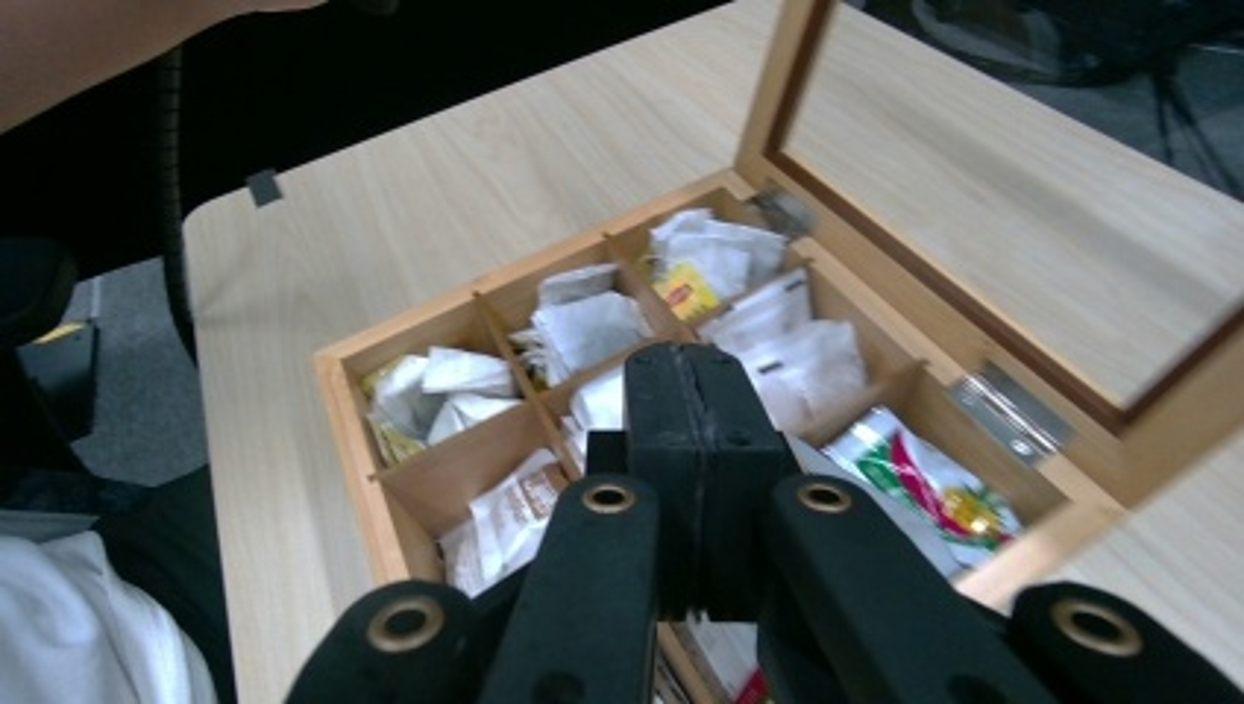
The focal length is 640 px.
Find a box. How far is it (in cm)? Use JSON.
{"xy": [1040, 294], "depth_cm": 35.7}
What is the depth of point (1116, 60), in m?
1.446
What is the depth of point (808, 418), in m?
0.260
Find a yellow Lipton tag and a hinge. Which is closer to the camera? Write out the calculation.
Yellow Lipton tag: pixel (685, 288), depth: about 30.4 cm
Hinge: pixel (1025, 426), depth: about 22.9 cm
Compare the depths: 22.9 < 30.4
Closer: hinge
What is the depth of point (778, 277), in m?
0.287
